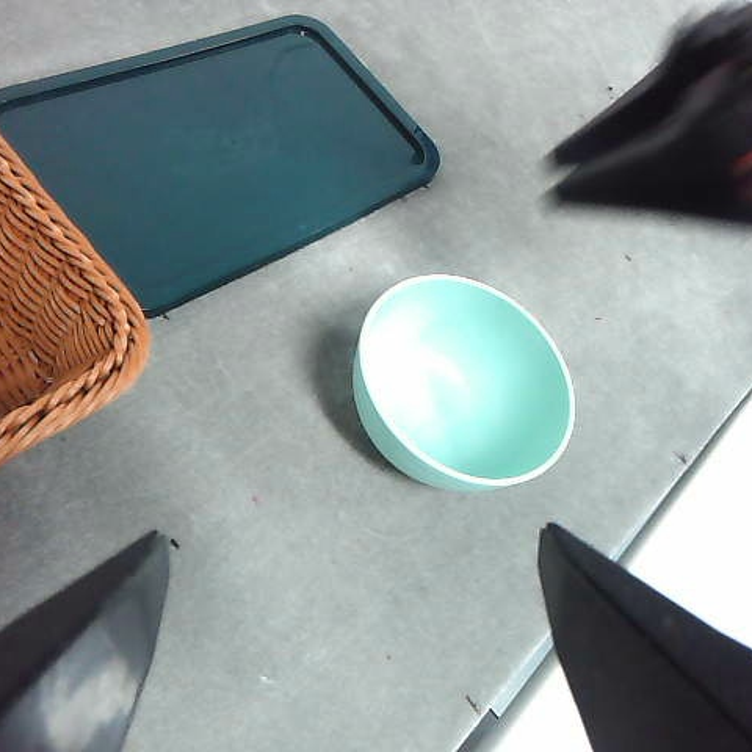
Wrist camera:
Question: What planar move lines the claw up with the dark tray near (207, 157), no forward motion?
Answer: Left: 0.092 m, up: 0.044 m.

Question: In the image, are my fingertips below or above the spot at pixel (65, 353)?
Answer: Below.

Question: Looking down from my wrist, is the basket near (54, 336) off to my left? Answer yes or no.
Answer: Yes.

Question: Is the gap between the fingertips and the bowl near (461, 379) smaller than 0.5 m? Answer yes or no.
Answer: Yes.

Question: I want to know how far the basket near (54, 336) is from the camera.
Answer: Roughly 0.326 m.

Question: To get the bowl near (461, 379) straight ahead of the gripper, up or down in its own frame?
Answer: Down.

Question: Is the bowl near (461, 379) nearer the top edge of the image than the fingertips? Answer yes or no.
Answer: Yes.

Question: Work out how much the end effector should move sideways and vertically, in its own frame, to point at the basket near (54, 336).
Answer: Left: 0.139 m, down: 0.026 m.

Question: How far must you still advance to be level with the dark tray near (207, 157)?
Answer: Roughly 0.352 m.

